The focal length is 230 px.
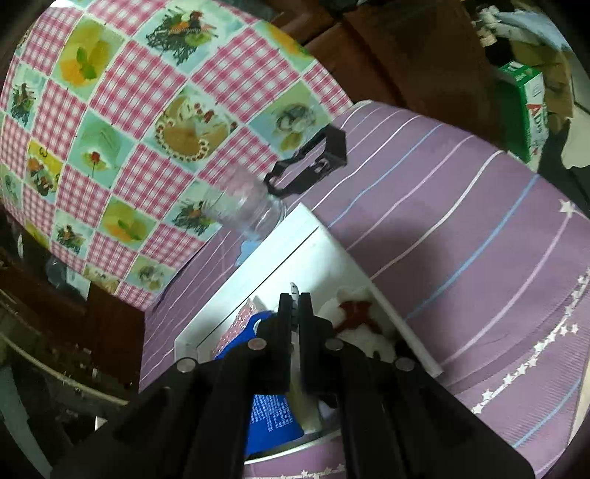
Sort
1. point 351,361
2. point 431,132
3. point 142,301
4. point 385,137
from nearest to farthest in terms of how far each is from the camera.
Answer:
point 351,361, point 431,132, point 385,137, point 142,301

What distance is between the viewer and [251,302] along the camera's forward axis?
9.39 inches

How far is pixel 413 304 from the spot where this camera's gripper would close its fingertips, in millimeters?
84

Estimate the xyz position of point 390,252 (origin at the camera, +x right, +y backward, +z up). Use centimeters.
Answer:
(7.9, -17.2, -0.8)

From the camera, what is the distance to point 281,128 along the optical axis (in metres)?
0.353

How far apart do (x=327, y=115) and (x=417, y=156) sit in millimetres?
225

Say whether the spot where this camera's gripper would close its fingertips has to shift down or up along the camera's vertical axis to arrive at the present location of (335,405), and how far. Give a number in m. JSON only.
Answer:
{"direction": "down", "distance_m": 0.061}

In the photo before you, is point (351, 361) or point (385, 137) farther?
point (385, 137)

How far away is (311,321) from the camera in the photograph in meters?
0.100

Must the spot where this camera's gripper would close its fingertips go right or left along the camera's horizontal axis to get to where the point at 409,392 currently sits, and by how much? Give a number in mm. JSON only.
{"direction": "right", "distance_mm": 36}

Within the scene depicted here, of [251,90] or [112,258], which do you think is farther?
[112,258]

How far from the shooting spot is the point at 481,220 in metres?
0.123

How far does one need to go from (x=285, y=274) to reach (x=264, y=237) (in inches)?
3.27

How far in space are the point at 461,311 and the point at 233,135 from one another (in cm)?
37.4

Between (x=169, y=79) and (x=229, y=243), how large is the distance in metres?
0.296

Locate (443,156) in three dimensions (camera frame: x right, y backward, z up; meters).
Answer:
(0.144, -0.170, 0.083)

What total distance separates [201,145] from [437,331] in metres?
0.386

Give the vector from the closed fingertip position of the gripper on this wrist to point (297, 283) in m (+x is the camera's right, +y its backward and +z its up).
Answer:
(0.004, -0.100, -0.004)

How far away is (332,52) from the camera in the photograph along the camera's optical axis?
28.3cm

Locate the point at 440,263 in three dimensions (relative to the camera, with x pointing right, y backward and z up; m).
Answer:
(0.106, -0.137, -0.014)

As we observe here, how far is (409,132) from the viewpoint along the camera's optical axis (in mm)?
217

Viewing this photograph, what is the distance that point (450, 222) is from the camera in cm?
14.3

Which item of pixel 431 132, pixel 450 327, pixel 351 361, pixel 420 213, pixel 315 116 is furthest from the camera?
pixel 315 116

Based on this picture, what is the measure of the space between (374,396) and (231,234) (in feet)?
1.279

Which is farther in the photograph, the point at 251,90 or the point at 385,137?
the point at 251,90

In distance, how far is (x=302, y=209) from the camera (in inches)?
9.08

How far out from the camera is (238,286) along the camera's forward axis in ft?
0.853
